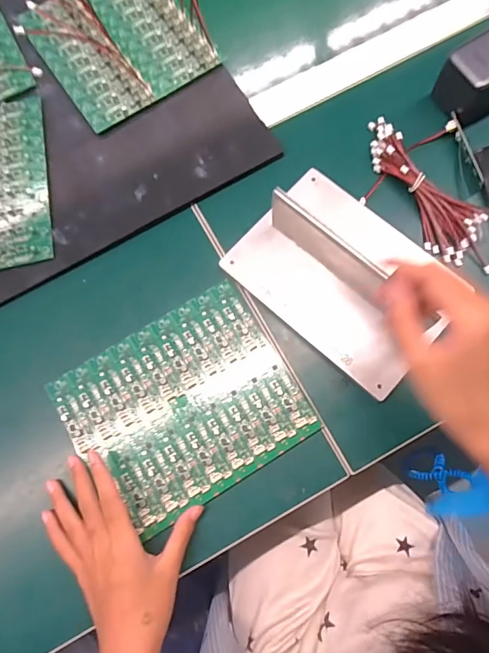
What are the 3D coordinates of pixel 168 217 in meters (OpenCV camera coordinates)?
(-0.076, -0.110, 0.433)

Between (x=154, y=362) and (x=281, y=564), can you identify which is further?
(x=281, y=564)

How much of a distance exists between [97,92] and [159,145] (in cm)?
9.6

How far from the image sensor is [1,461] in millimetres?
386

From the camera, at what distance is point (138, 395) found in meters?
0.378

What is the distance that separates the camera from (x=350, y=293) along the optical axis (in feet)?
1.268

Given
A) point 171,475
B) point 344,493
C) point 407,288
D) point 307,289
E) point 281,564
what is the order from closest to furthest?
point 407,288 → point 171,475 → point 307,289 → point 281,564 → point 344,493

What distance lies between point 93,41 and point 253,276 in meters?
0.333

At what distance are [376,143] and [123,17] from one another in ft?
1.070

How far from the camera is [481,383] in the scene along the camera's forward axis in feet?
0.778

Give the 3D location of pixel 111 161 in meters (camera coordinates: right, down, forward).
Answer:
(-0.138, -0.169, 0.449)

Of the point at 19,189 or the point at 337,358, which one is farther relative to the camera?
the point at 19,189

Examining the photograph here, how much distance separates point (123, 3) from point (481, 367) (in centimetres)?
55.4

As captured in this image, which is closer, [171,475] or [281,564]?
[171,475]

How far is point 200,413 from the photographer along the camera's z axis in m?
0.371

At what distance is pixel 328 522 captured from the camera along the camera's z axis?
1.575 ft

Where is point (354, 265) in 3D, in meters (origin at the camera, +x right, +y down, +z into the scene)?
(0.094, -0.051, 0.351)

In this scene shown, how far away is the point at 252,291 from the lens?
1.312 feet

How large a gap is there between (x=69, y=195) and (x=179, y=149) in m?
0.123

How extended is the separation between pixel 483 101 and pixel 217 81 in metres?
0.278

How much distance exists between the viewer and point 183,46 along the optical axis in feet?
1.584

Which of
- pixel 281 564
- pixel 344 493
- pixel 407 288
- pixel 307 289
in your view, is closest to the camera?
pixel 407 288

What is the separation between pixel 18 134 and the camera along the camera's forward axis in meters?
0.465
